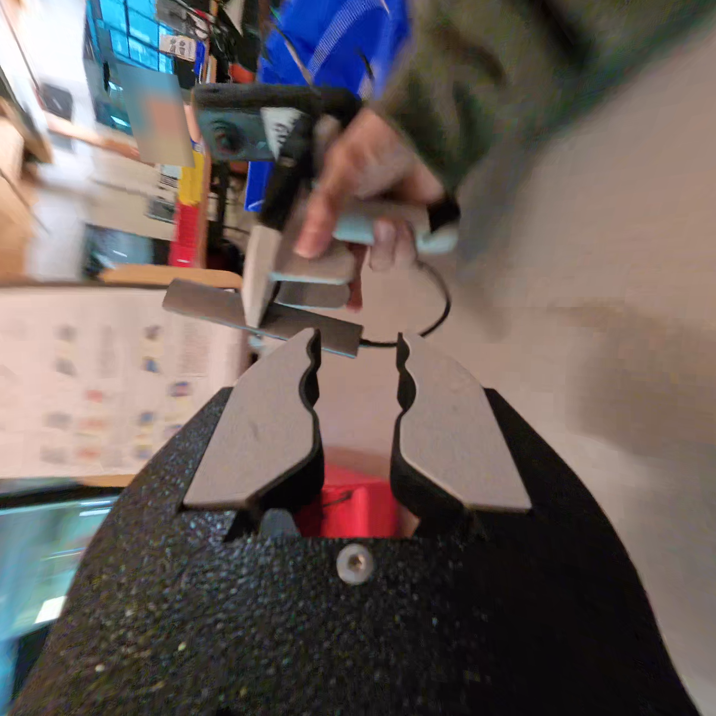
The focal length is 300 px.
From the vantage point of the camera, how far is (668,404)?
0.142m

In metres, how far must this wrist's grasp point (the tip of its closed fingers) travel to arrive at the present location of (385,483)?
0.186

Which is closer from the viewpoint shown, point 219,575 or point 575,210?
point 219,575

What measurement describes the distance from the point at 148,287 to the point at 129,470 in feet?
0.915

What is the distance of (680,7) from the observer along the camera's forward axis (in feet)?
0.434

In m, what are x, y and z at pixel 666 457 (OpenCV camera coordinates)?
(0.145, 0.047, 0.141)

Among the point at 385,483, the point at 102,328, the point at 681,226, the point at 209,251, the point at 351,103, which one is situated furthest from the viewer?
the point at 209,251

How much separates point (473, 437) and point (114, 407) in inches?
21.56

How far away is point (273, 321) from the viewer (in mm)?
182

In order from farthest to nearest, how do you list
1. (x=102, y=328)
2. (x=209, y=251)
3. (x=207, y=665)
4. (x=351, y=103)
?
(x=209, y=251) > (x=102, y=328) > (x=351, y=103) > (x=207, y=665)

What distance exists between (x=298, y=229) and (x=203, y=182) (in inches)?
73.42

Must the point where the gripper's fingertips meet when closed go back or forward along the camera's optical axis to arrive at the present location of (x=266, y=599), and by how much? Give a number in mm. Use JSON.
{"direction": "back", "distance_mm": 98}

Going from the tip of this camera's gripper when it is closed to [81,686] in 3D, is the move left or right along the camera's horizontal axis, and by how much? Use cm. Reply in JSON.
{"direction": "left", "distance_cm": 3.5}

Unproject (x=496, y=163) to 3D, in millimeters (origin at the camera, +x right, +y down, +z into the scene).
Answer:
(104, -146, 225)

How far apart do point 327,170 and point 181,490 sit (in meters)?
0.175

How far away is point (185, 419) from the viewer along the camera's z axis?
0.456 metres

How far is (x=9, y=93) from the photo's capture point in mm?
3639

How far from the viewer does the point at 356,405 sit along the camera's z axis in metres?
0.362

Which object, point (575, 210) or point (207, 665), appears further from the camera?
point (575, 210)

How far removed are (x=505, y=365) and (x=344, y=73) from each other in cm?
45.0

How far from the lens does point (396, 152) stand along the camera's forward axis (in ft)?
0.584

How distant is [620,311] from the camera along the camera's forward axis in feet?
0.522

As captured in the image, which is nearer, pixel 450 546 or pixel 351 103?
pixel 450 546

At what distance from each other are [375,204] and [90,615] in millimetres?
211

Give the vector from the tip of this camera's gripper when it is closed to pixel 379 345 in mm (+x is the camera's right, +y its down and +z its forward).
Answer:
(17, 1, 91)

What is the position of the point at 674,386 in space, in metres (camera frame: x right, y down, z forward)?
(0.149, 0.013, 0.141)

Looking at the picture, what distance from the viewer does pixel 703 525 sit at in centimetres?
13.1
